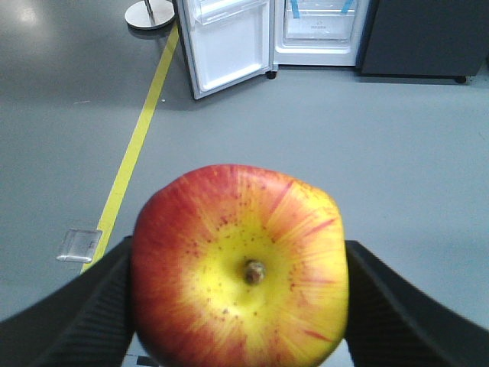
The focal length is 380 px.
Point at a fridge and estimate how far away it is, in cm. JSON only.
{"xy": [237, 41], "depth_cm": 146.9}
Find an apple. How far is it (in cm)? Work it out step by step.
Location: (240, 271)
Endpoints: (131, 265), (346, 265)
Apparent size = 346 - 131 = 215 px
Physical size ~ 5.9 cm
Depth = focal length * physical size / apparent size = 380 * 5.9 / 215 = 10.4 cm
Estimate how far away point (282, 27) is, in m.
1.605
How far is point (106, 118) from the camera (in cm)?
160.8
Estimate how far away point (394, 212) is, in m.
1.263
